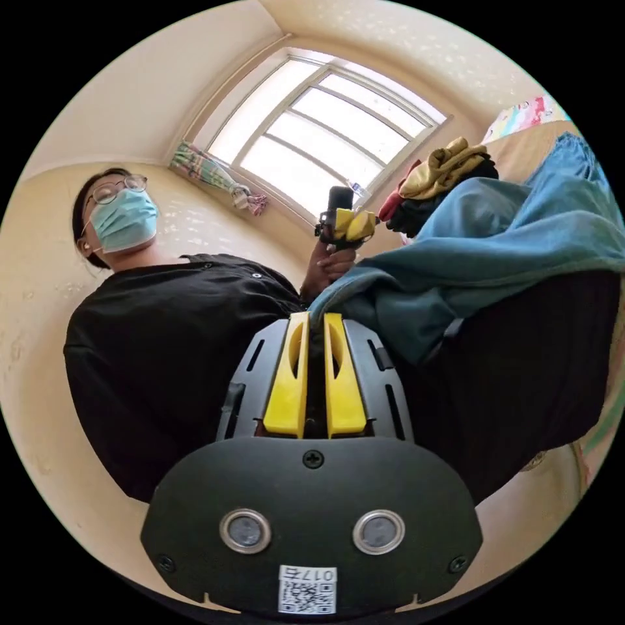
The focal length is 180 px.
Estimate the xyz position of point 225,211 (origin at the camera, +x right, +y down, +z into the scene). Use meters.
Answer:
(-0.824, -1.007, 1.449)

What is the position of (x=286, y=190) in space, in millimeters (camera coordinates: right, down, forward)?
(-270, -1322, 1614)

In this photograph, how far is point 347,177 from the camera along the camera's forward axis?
4.769ft

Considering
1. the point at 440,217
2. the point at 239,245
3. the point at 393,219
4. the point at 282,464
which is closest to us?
the point at 282,464

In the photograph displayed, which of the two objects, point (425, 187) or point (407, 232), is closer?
point (425, 187)

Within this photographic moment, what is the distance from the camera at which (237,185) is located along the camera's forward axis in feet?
4.465

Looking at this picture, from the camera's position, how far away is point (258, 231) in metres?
1.617

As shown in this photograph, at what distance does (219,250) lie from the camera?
100.0cm

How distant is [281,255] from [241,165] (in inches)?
51.17

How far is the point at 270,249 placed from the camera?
151.0 cm

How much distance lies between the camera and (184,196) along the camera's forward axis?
112.4 centimetres

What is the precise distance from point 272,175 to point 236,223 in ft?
2.418

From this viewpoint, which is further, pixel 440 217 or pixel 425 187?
pixel 425 187

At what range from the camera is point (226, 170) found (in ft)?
4.686

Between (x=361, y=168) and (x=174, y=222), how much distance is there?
168.1cm

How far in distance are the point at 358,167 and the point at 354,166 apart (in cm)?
3.9

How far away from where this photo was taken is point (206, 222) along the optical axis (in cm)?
108.9

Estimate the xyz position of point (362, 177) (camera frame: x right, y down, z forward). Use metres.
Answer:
(0.490, -1.367, 1.427)

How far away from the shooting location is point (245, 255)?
1196mm

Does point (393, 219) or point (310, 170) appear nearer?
point (393, 219)

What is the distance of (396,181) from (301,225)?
38.45 inches

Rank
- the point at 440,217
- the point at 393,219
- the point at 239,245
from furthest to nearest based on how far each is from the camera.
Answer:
the point at 239,245
the point at 393,219
the point at 440,217

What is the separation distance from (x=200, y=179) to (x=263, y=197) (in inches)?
32.65
